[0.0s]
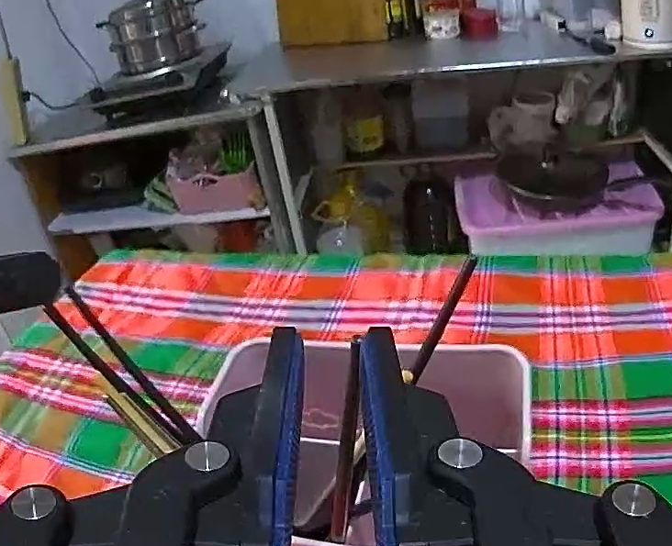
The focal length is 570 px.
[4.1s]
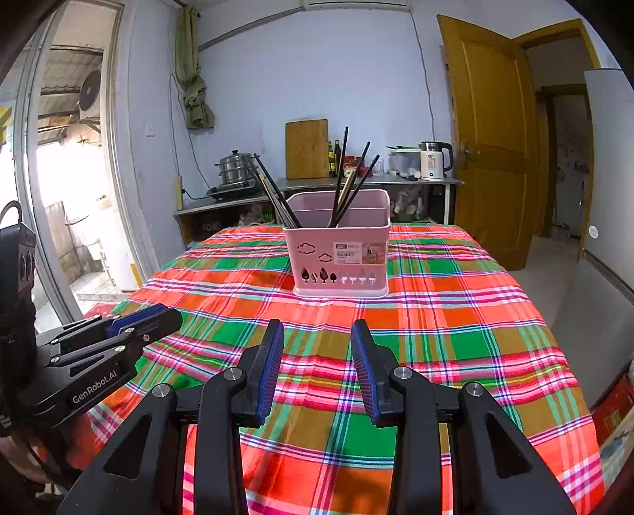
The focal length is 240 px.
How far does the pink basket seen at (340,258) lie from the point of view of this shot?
around 13 inches
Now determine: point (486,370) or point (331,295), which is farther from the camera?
point (331,295)
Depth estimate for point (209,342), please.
around 12 inches
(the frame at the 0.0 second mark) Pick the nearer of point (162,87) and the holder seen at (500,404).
the holder seen at (500,404)
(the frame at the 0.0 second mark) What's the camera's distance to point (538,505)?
around 3 inches
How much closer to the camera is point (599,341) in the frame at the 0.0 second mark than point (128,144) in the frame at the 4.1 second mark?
20 inches
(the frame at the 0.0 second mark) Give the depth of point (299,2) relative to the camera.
around 58 inches
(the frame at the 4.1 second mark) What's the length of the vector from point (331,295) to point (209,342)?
around 7 inches
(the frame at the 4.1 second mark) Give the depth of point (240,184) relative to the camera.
around 55 inches
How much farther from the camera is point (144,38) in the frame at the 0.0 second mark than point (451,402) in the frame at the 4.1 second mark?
49 inches
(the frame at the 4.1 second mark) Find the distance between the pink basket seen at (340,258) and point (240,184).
around 50 inches
